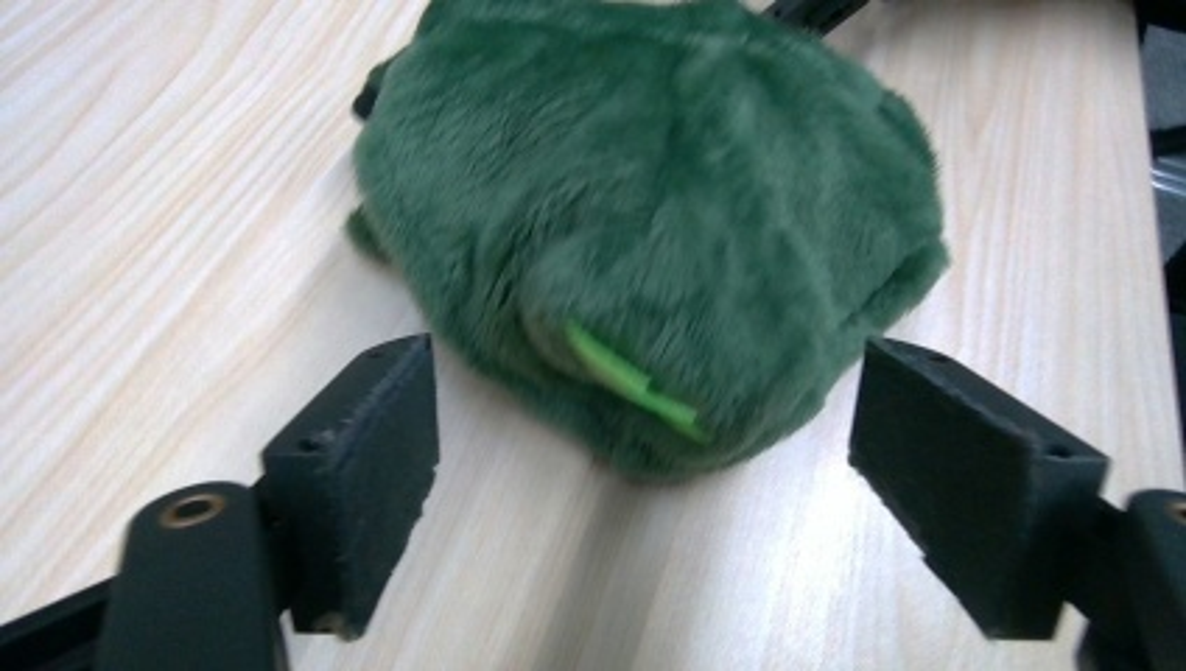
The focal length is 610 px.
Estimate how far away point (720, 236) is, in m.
0.127
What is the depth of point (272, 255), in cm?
18.9
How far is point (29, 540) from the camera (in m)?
0.147
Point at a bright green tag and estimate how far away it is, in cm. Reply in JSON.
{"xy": [630, 381], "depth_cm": 12.5}
